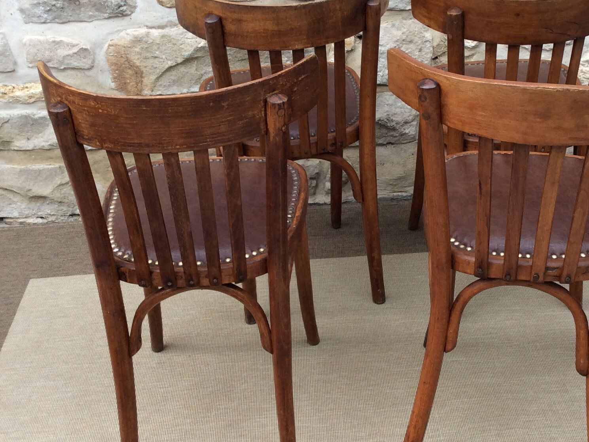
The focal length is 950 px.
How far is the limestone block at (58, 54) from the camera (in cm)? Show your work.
Edges: (24, 49), (93, 56)
Physical size ≈ 18.8 cm
Size in the image = √((93 − 24)² + (56 − 49)²) = 69 px
Distance = focal length × physical size / size in the image = 950 × 18.8 / 69 = 258.8 cm
